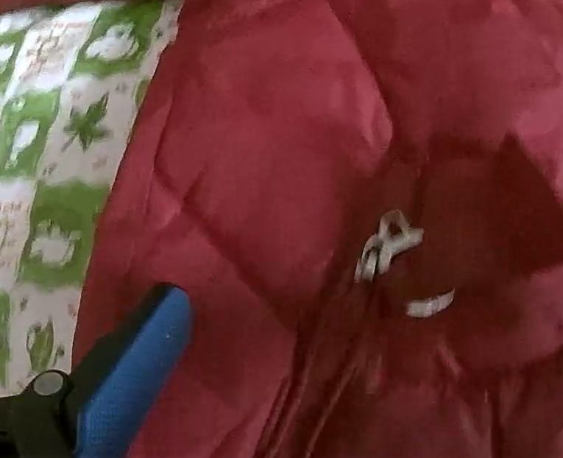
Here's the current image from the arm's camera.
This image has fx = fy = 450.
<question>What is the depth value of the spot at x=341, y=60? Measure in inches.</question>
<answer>Maybe 5.6 inches.</answer>
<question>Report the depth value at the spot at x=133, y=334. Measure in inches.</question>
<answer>I'd estimate 3.7 inches.</answer>
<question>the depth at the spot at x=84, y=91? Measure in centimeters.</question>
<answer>Estimated at 19.2 centimeters.</answer>
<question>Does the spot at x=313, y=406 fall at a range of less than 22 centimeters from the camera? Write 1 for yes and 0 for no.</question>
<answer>1</answer>
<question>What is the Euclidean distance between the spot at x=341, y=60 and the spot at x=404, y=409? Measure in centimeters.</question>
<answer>roughly 11.1 centimeters</answer>
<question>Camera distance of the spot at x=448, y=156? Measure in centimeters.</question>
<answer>The spot at x=448, y=156 sits about 12.9 centimeters away.</answer>
